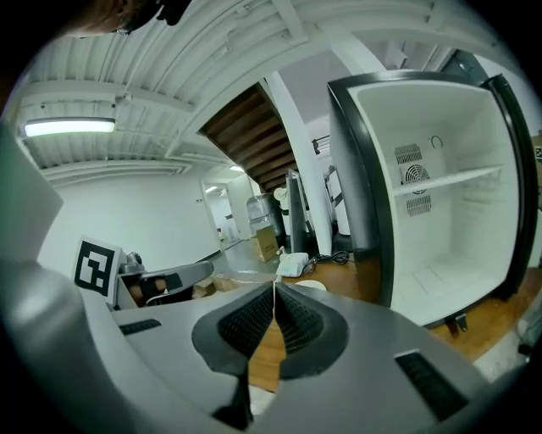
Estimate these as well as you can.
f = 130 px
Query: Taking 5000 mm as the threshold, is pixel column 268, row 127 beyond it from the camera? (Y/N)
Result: N
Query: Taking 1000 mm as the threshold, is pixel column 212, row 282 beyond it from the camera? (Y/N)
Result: Y
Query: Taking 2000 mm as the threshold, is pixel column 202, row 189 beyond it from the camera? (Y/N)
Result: Y
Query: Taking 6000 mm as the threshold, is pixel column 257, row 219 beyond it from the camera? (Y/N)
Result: N
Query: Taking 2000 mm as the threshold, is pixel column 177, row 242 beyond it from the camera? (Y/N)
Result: Y
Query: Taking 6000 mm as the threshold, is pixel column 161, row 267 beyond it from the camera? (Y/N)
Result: N
